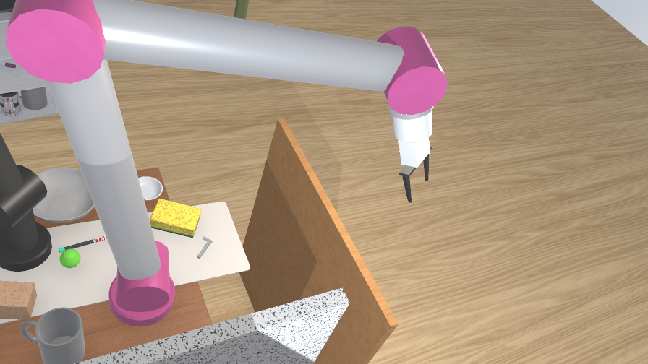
Comparing the pencil at (82, 243) and the mug at (56, 333), the more distant object is the pencil.
The depth at the point at (614, 293) is 2.39 m.
The bowl at (64, 196) appears at a camera distance of 1.23 m.
Of the point at (52, 155) and the ball at (69, 258), the camera is closer to the ball at (69, 258).
Taking depth into account, the pencil at (82, 243) and the point at (614, 293) are 2.23 m apart.
As far as I can tell, the point at (82, 210) is 1.22 m from the camera.
Of the point at (84, 81) and the point at (576, 229), the more distant from the viewpoint is the point at (576, 229).
